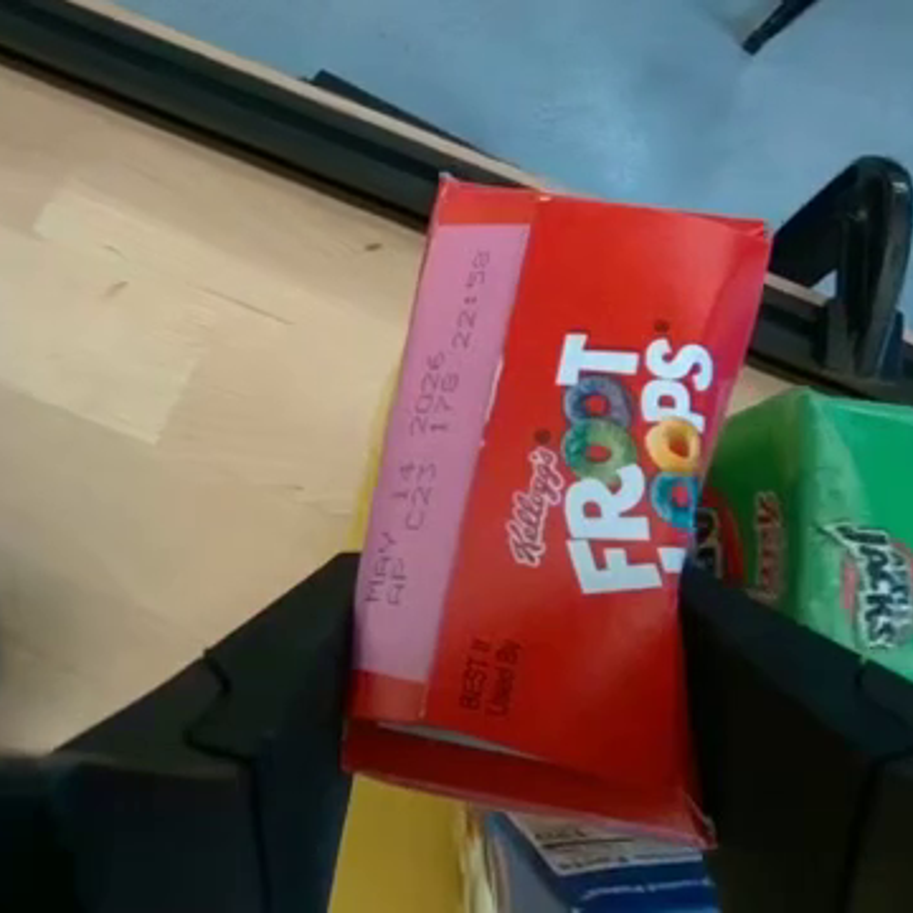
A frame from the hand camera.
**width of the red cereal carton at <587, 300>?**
3.4 cm.

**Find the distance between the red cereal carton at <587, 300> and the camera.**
9.5 cm.

